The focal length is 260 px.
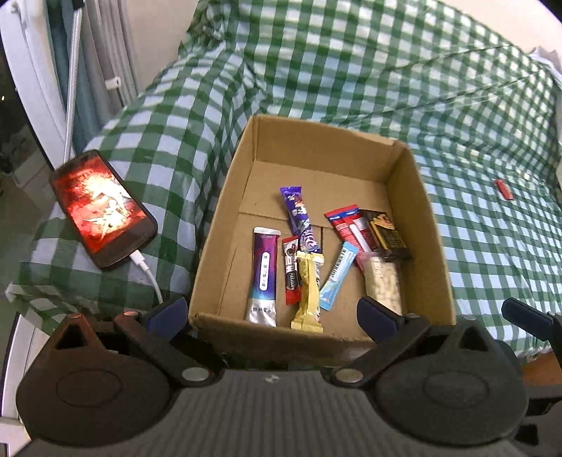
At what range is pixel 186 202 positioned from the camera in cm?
30.9

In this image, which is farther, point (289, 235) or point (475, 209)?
point (475, 209)

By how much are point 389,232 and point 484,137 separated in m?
0.613

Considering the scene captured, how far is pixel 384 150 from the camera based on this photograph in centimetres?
40.6

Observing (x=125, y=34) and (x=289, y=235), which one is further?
(x=125, y=34)

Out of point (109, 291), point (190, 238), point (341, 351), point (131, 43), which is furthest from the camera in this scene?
point (131, 43)

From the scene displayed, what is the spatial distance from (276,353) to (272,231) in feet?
0.594

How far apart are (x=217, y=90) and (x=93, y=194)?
1.036 feet

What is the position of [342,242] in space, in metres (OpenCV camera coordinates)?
(0.105, 0.011, 0.391)

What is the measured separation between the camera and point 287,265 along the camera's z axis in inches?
13.89

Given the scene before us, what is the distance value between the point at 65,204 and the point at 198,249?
17.8 cm

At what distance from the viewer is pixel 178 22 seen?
61.1 cm

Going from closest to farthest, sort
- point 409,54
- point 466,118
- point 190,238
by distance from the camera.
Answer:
point 190,238, point 409,54, point 466,118

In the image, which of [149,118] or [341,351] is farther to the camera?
[149,118]

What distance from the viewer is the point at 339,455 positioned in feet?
0.111

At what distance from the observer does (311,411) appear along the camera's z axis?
4.6cm

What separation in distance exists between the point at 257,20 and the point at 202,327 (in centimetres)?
66.3

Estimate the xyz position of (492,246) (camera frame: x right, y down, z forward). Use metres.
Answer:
(0.492, 0.027, 0.431)

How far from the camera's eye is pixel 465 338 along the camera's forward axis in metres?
0.072

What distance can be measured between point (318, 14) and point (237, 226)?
55.4 centimetres

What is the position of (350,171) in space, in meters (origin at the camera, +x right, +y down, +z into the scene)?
(0.143, -0.117, 0.462)

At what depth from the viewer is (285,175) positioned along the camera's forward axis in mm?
457

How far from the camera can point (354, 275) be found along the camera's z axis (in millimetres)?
358
